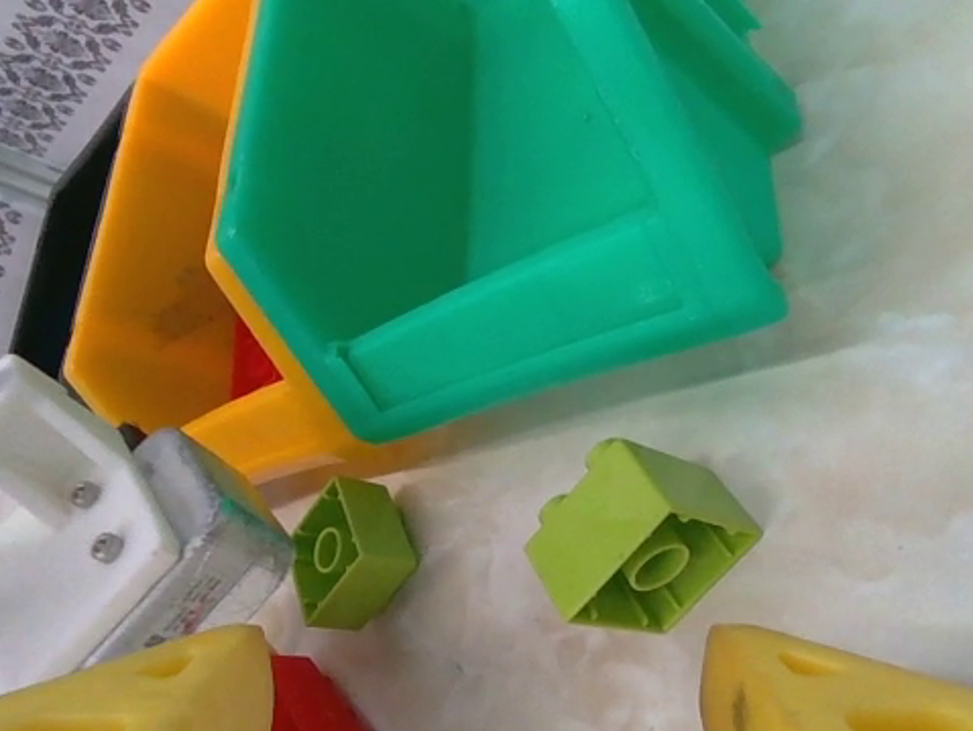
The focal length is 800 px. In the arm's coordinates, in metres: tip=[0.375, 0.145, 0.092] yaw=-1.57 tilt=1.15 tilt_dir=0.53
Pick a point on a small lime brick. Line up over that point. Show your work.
Small lime brick: pixel (355, 552)
Spot straight below the gripper: (829, 696)
Error right in the picture: about -0.123 m
Error up in the picture: about 0.044 m
Picture right, in the arm's axes = (cos(yaw), sin(yaw)) = (cos(-1.57), sin(-1.57)) = (0.001, -1.000)
Picture up, in the arm's axes = (-sin(yaw), cos(yaw)) = (1.000, 0.001)
Move = error right * picture right + error up * picture up = -0.123 * (0.001, -1.000) + 0.044 * (1.000, 0.001) = (0.044, 0.123) m
Goal = tip + move = (0.375, 0.145) + (0.044, 0.123) = (0.419, 0.268) m
Length of the move = sqrt(0.044^2 + 0.123^2) = 0.131 m
Lined up to begin with (within 0.02 m)? 0.131 >= 0.02, so no
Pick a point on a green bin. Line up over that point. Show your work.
Green bin: pixel (483, 172)
Spot straight below the gripper: (829, 696)
Error right in the picture: about -0.078 m
Error up in the picture: about 0.160 m
Picture right, in the arm's axes = (cos(yaw), sin(yaw)) = (cos(-1.57), sin(-1.57)) = (0.001, -1.000)
Picture up, in the arm's axes = (-sin(yaw), cos(yaw)) = (1.000, 0.001)
Move = error right * picture right + error up * picture up = -0.078 * (0.001, -1.000) + 0.160 * (1.000, 0.001) = (0.160, 0.078) m
Goal = tip + move = (0.375, 0.145) + (0.160, 0.078) = (0.535, 0.223) m
Length of the move = sqrt(0.160^2 + 0.078^2) = 0.178 m
Lined up to begin with (within 0.02 m)? 0.178 >= 0.02, so no
